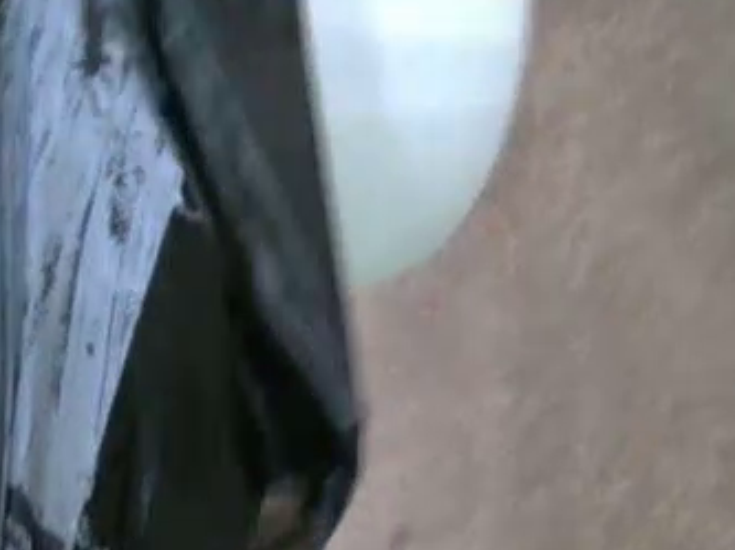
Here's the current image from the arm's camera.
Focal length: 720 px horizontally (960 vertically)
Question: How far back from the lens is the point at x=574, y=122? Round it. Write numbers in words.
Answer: Forty-seven centimetres

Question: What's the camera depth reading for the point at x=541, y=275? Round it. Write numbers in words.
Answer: Forty-six centimetres

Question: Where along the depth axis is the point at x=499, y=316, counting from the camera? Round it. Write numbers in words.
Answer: Forty-seven centimetres

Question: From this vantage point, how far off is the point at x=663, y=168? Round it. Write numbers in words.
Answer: Forty-two centimetres

